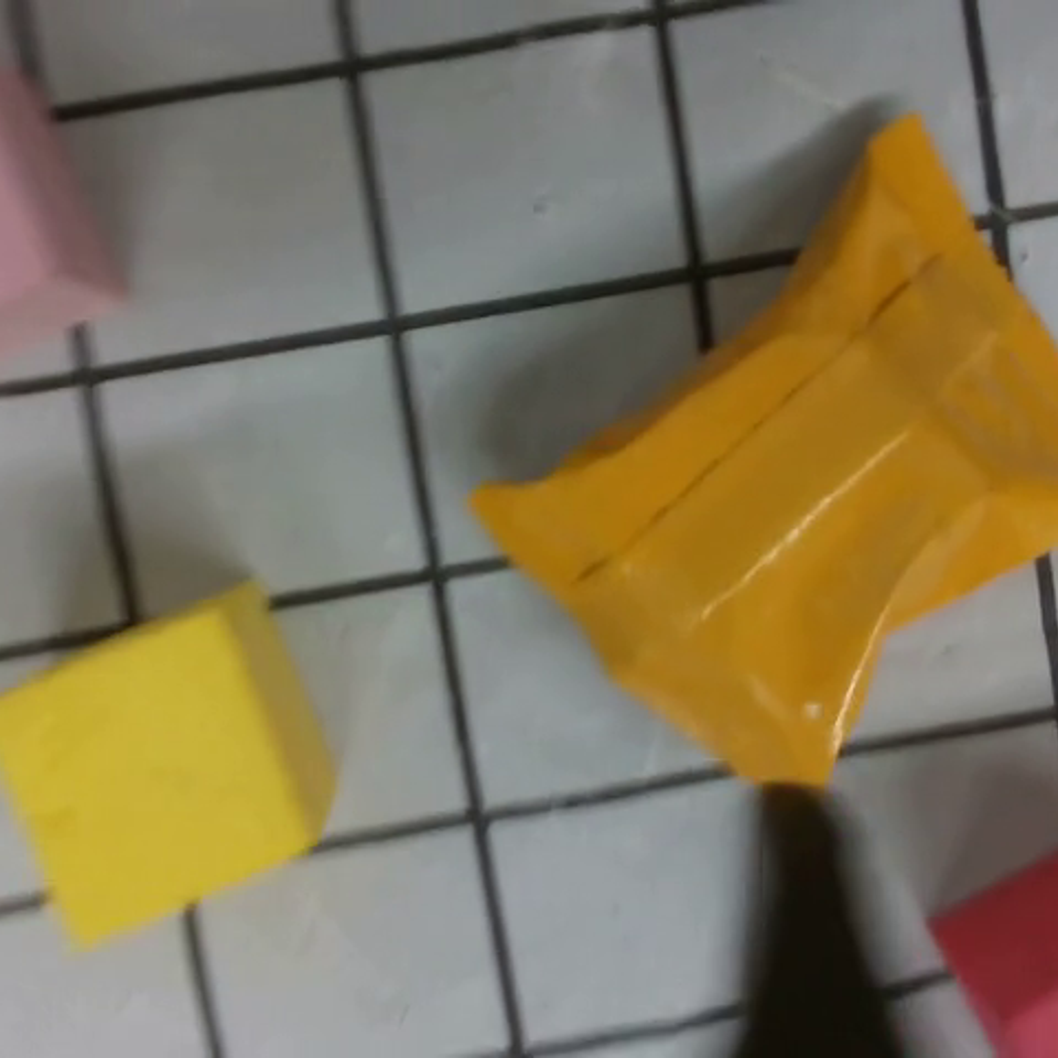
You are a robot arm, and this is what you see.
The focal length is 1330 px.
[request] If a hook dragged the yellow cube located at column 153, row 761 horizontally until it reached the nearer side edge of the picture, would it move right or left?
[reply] left
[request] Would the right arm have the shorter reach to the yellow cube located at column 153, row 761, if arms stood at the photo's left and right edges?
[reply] no
